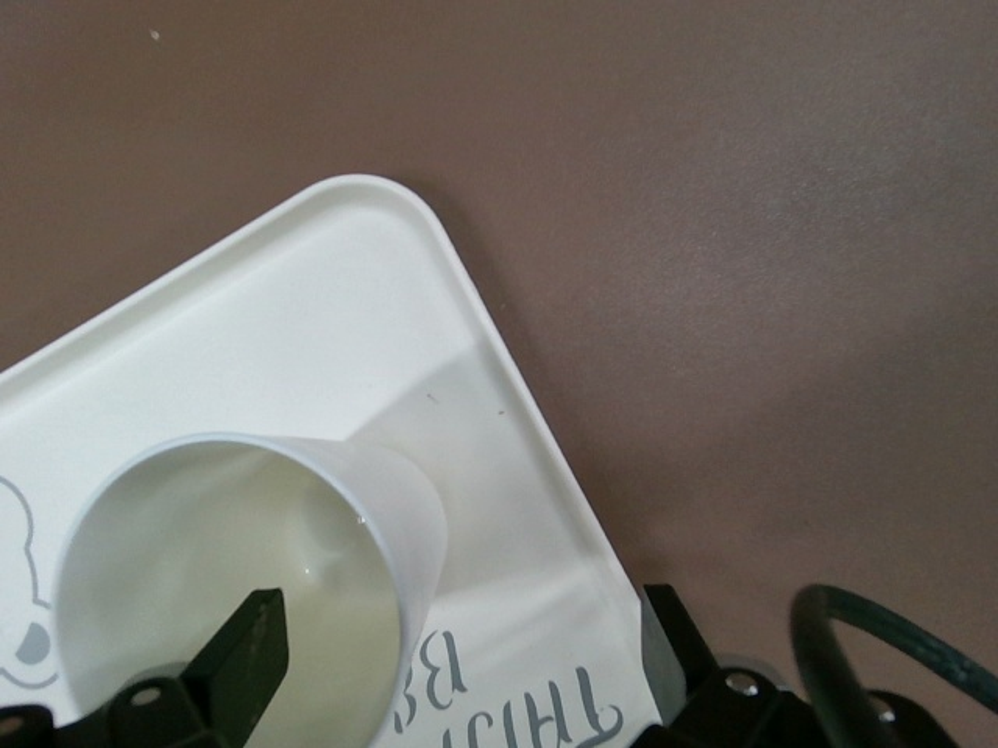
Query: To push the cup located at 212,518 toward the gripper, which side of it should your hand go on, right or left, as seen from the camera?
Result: Left.
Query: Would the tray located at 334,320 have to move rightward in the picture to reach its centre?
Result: Yes.
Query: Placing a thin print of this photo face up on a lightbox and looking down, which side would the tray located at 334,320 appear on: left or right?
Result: Left.
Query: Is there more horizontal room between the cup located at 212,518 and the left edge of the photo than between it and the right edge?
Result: No.
